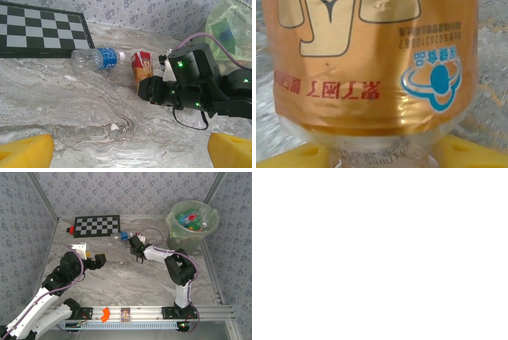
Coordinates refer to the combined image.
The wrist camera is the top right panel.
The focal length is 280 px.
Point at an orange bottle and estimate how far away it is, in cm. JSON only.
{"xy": [374, 2], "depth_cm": 6.4}
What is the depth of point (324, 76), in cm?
6.7
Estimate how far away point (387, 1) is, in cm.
6.5
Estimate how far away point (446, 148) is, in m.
0.080
